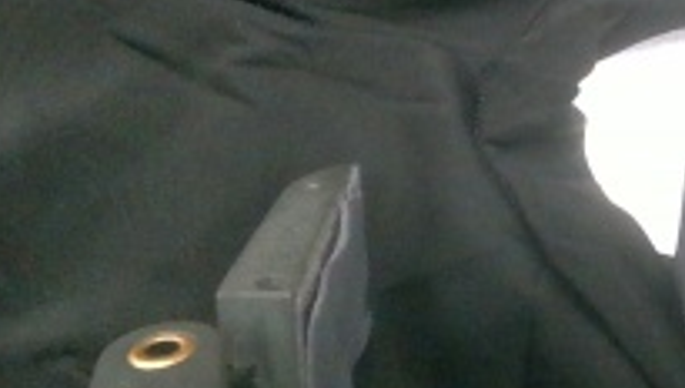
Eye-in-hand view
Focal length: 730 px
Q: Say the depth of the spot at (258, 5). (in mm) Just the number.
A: 152
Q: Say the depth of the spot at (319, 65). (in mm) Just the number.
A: 143
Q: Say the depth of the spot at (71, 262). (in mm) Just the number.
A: 121
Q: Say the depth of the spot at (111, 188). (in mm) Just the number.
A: 129
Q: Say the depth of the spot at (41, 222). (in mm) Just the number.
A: 125
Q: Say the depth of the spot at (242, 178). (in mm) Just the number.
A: 130
